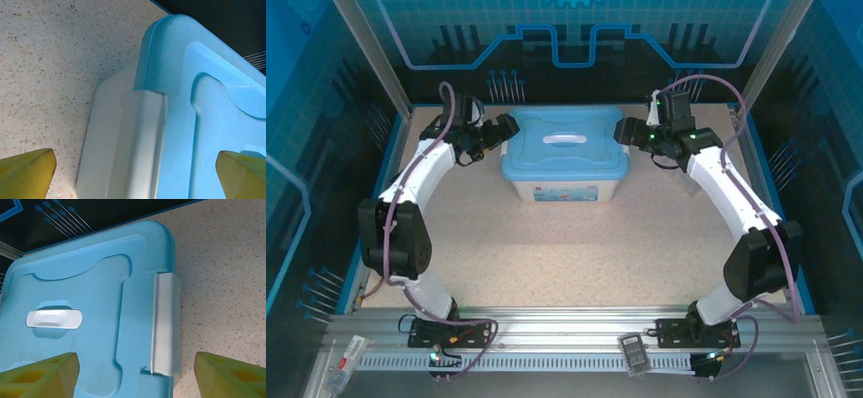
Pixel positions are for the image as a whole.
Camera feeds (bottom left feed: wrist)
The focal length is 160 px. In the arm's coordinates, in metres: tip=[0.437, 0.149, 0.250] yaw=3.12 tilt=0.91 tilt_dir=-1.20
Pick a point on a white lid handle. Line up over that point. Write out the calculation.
White lid handle: at (54, 318)
Going straight down, the gripper lands at: (164, 360)
Offset right in the image ≈ -0.146 m
Offset up in the image ≈ 0.053 m
Image right, in the arm's axes = (cos(yaw), sin(yaw)) = (cos(3.12), sin(3.12)) = (-1.000, 0.022)
Image up, in the arm's axes = (-sin(yaw), cos(yaw)) = (-0.022, -1.000)
Move = offset right * image right + offset up * image up = -0.146 * (-1.000, 0.022) + 0.053 * (-0.022, -1.000) = (0.145, -0.056) m
Target = tip + move = (0.437, 0.149) + (0.145, -0.056) = (0.582, 0.093) m
Length of the move = sqrt(0.145^2 + (-0.056)^2) = 0.155 m
Already lined up (within 0.02 m)? 0.155 >= 0.02, so no
